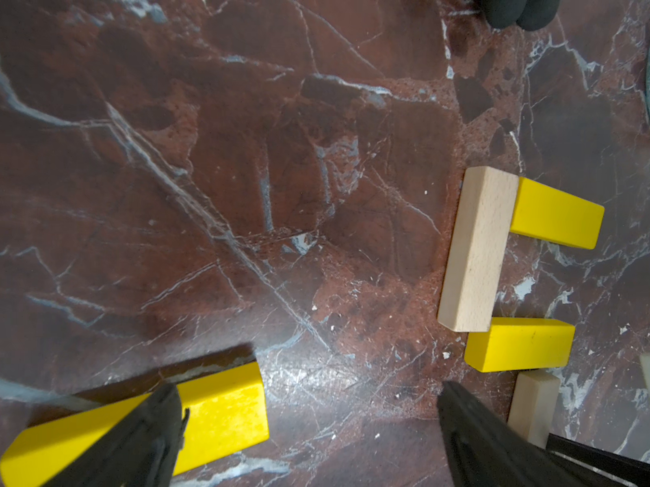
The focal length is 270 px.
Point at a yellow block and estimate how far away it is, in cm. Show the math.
Location: (520, 343)
Opposite edges: (519, 318), (519, 369)
Size in pixels = 369 − 318 = 51 px
Real size ≈ 3.3 cm
Depth = focal length × real size / size in pixels = 270 × 3.3 / 51 = 17.5 cm
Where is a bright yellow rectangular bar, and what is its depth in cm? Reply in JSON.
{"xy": [555, 217], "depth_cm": 17.5}
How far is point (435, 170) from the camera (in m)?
0.16
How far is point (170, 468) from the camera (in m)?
0.09
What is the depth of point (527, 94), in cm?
17.3
